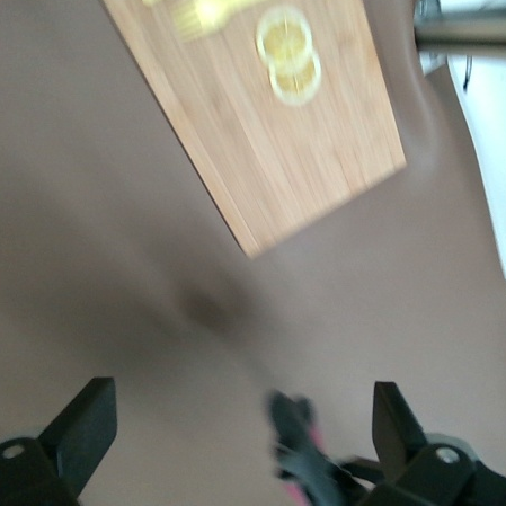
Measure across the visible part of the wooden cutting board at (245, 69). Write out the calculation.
Actual size ≈ 24.1 cm
Edge pixels: (165, 114), (362, 5)
Size in pixels = √((362 - 165)² + (114 - 5)²) = 225 px
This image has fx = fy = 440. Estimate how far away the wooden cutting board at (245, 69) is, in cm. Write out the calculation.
Depth = focal length · actual size / size in pixels = 440 · 24.1 / 225 = 47.1 cm
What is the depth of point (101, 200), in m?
0.46
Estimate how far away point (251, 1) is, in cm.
41.8
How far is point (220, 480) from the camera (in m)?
0.69
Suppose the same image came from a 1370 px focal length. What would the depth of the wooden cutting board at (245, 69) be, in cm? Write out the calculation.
Depth = focal length · actual size / size in pixels = 1370 · 24.1 / 225 = 146.7 cm
